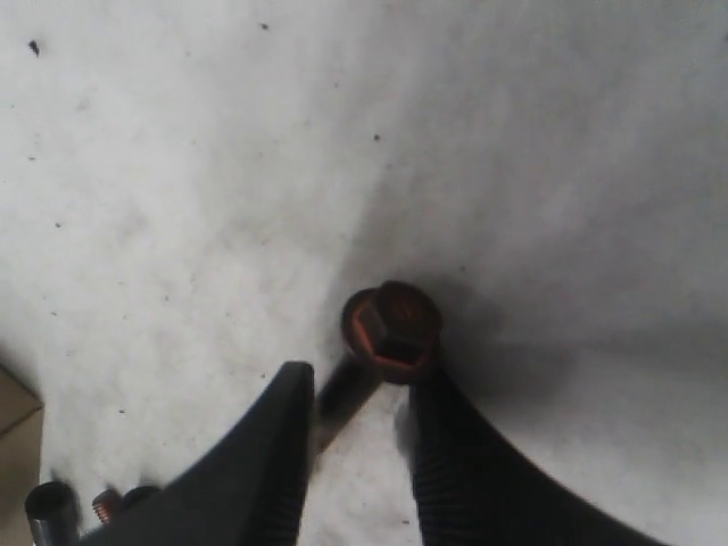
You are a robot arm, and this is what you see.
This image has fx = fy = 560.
distance camera the point at column 575, row 228
a: 55 mm
b: 250 mm
c: 91 mm
d: 151 mm
c
So is the point at column 385, row 378 further from the camera than 200 mm, would you say?
a: Yes
b: No
b
Distance, the point at column 563, row 407 to the point at column 683, row 269?
a: 63 mm
b: 20 mm
c: 36 mm
c
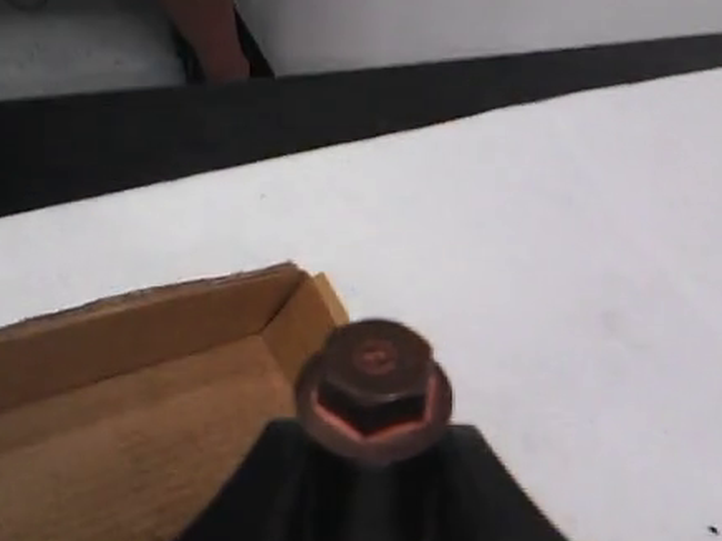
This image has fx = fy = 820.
distance camera the point at column 403, row 371
a: 28 mm
b: 53 mm
c: 102 mm
c
So is the point at column 656, row 73 further from the camera than 200 mm, would you say?
a: No
b: Yes
b
Distance, the point at column 245, row 187 to the point at column 403, row 371?
a: 248 mm
b: 136 mm
a
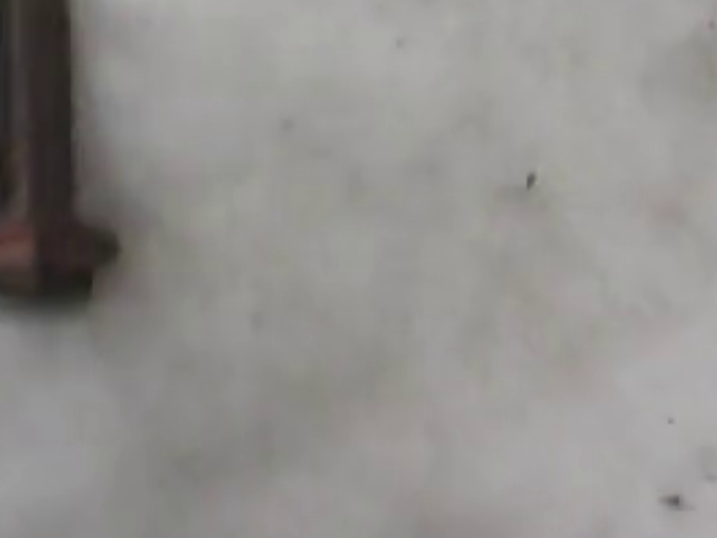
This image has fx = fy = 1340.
distance camera the point at column 243, row 134
a: 192 mm
b: 319 mm
a
So is the point at column 403, row 297 further from the camera than 500 mm, would you say?
a: Yes
b: No
b
Distance, the point at column 243, row 134 to the point at column 403, row 297?
a: 32 mm
b: 20 mm
a
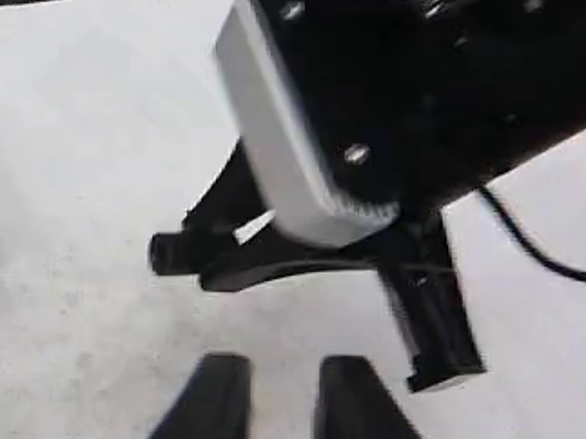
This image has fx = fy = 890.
distance camera the point at column 325, row 233
a: 124 mm
b: 245 mm
b
So is the point at column 403, row 135 further from the camera than 130 mm, would you say?
a: No
b: Yes
b
Distance, the point at column 568, row 438 to the point at column 153, row 263?
a: 337 mm
b: 217 mm
a
